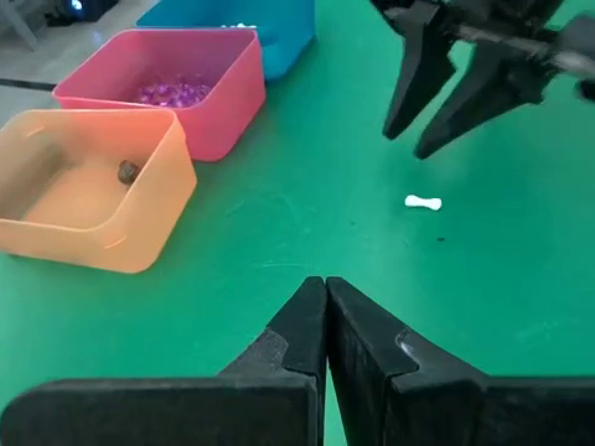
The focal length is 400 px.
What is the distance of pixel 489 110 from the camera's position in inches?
10.20

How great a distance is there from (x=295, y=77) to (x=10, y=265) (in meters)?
0.358

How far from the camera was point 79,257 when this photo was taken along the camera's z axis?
32.2 centimetres

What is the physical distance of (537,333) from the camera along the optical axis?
24.1 centimetres

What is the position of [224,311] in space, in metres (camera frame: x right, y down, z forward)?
(-0.054, 0.065, 0.295)

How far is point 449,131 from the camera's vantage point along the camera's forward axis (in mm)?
261

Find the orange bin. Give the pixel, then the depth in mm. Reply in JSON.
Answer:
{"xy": [67, 186], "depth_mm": 408}

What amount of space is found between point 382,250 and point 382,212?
39 millimetres

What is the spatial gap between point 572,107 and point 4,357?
519 millimetres

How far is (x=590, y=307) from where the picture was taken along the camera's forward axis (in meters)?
0.245

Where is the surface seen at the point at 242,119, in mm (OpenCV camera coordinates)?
(-58, -107, 416)

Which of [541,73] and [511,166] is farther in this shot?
[511,166]

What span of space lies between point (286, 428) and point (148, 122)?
0.354 metres

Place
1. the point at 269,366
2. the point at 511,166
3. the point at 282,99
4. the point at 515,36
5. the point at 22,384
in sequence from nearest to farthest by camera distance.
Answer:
the point at 269,366 → the point at 515,36 → the point at 22,384 → the point at 511,166 → the point at 282,99

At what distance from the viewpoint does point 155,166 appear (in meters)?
0.314

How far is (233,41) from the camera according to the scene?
0.419 metres

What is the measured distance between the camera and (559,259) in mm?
271

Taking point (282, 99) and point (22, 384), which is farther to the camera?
point (282, 99)
